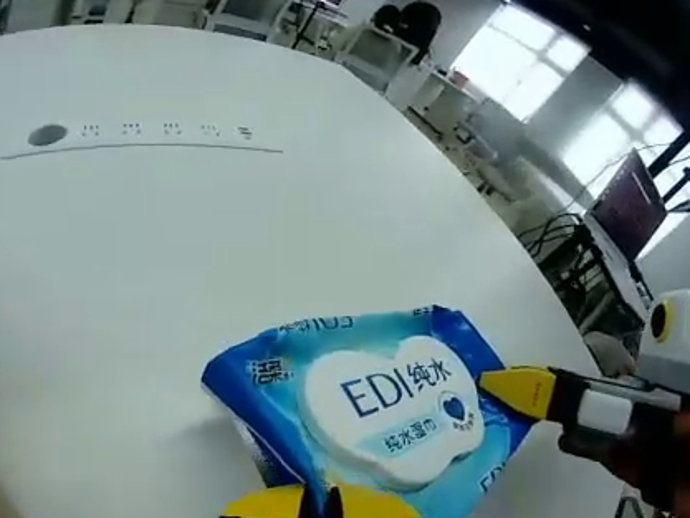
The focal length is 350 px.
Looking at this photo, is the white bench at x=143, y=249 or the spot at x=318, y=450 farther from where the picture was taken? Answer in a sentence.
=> It would be the white bench at x=143, y=249.
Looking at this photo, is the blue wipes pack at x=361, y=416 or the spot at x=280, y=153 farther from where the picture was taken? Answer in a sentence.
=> It would be the spot at x=280, y=153.
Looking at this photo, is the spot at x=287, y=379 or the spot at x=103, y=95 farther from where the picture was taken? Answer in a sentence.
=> It would be the spot at x=103, y=95.
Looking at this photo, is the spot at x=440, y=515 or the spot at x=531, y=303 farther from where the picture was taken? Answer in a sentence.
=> It would be the spot at x=531, y=303.
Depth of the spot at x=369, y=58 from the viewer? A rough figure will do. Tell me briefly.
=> Depth: 2120 mm.
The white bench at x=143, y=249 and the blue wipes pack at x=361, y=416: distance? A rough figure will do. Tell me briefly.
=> Close to 173 mm.
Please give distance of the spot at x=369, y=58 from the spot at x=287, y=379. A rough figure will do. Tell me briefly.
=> approx 2471 mm
